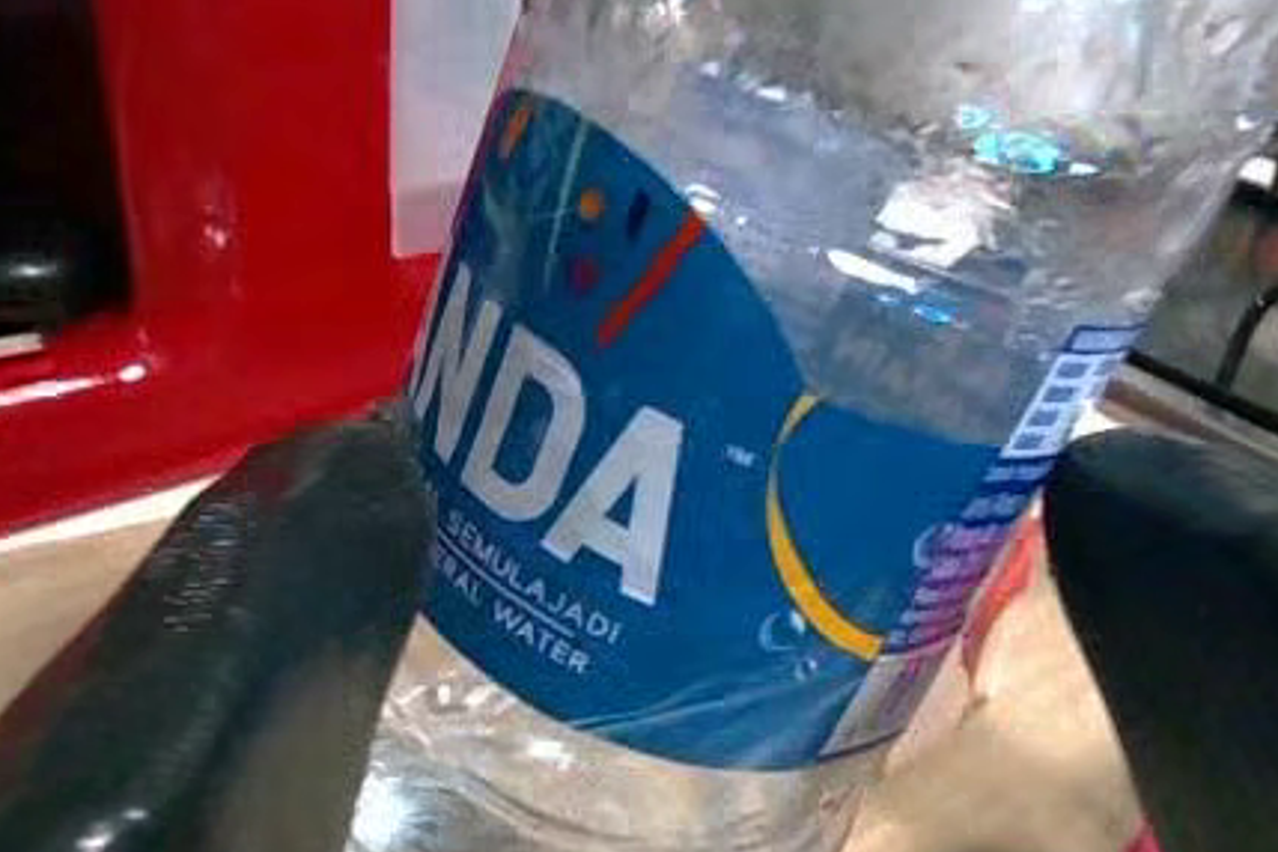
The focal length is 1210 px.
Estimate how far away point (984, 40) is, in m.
0.088
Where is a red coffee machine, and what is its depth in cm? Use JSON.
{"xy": [168, 215], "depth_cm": 27.7}
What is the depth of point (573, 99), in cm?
9.6
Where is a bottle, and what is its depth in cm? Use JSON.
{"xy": [898, 64], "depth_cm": 8.8}
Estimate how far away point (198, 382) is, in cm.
29.2
